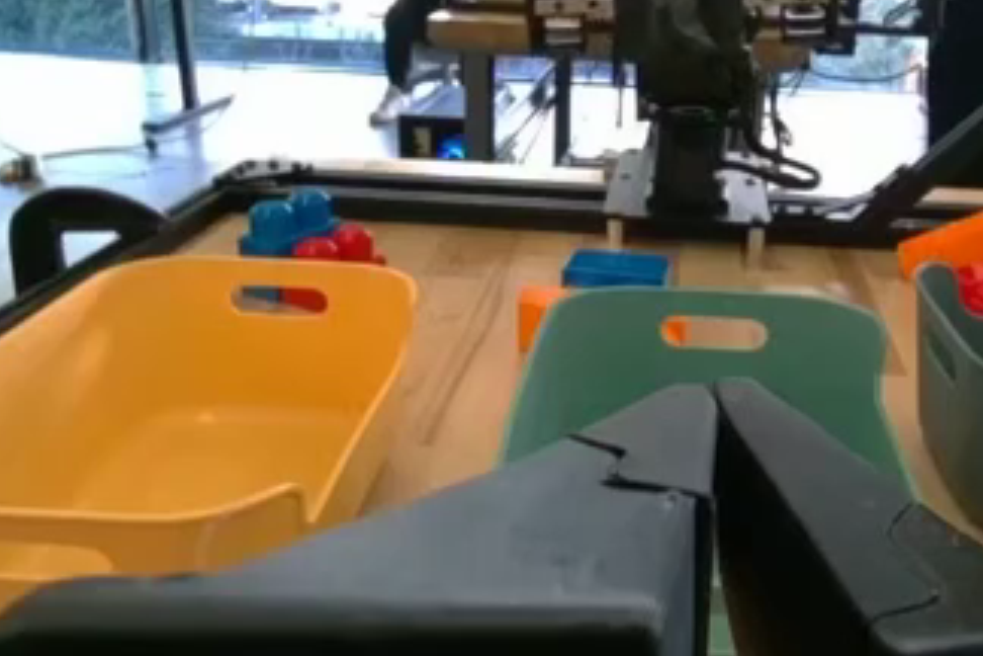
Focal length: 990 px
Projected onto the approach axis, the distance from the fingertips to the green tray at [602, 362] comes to 31 centimetres.
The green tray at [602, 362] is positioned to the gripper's left.
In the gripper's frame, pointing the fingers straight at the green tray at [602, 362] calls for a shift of 2 centimetres left and 14 centimetres down.
